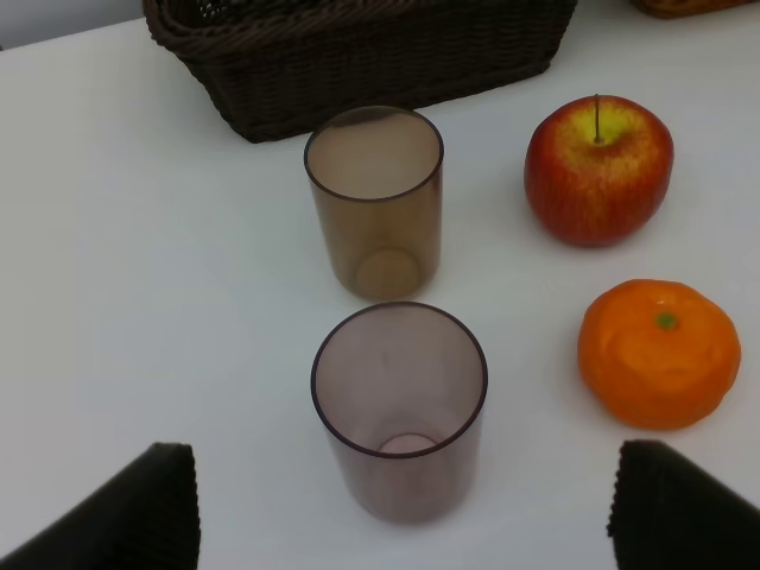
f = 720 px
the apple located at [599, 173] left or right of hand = right
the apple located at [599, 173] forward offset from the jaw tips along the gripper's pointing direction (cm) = 29
